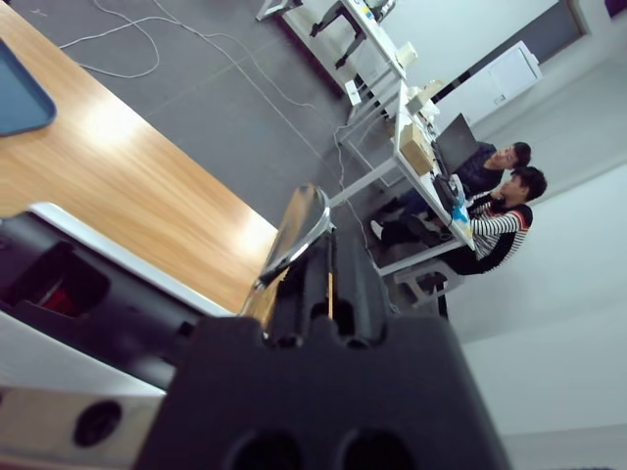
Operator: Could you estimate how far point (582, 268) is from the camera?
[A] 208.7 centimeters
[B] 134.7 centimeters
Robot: [A]
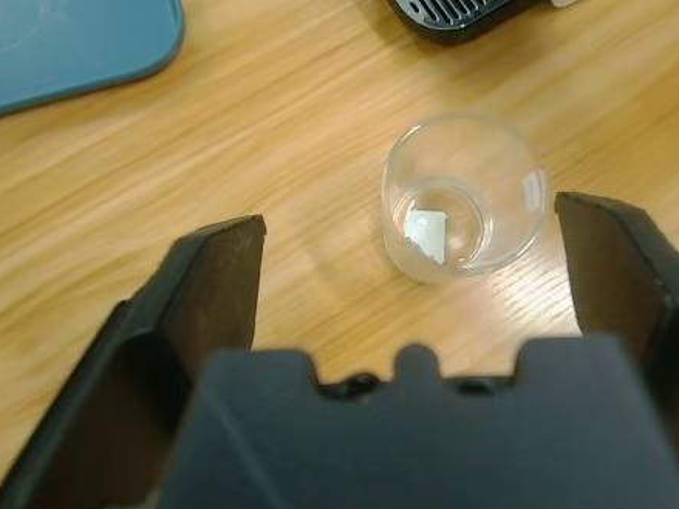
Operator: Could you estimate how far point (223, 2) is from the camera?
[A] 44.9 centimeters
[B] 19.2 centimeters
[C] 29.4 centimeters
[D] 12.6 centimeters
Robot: [C]
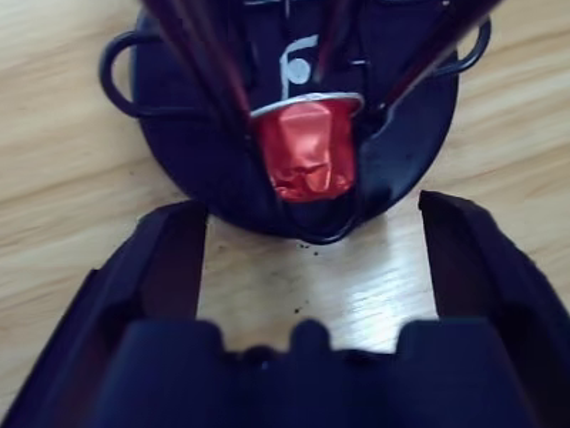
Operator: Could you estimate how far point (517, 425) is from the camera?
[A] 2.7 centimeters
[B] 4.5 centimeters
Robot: [B]
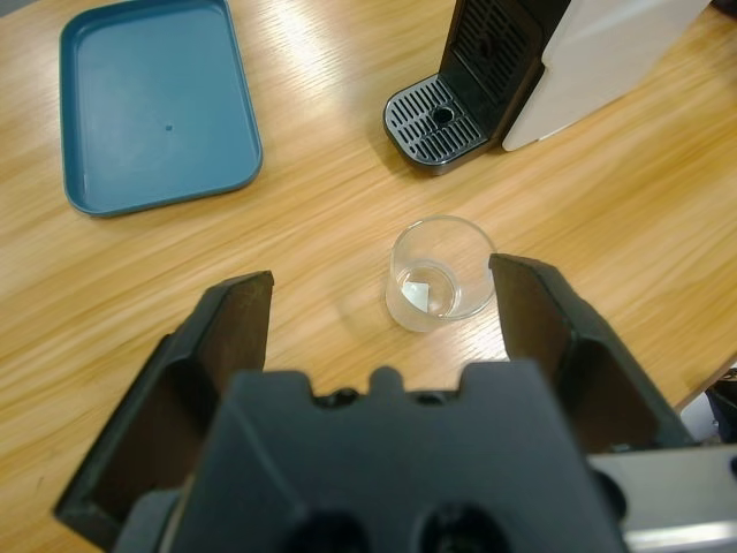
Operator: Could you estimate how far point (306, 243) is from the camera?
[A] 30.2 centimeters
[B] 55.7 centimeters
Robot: [A]
